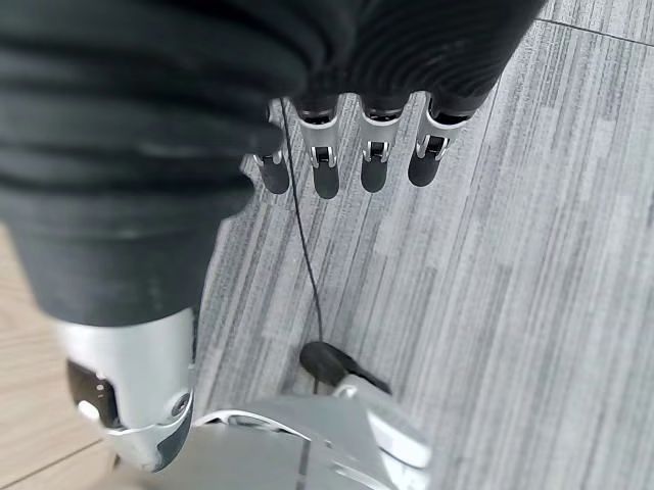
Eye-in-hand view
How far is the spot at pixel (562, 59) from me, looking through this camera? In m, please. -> 0.592 metres
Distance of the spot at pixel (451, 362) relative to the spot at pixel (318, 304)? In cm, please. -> 26.1 centimetres
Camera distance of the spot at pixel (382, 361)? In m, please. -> 0.595 metres
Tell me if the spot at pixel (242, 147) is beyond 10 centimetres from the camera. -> no
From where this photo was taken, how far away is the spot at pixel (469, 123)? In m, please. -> 0.603 metres
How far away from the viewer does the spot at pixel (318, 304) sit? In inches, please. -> 24.1 inches
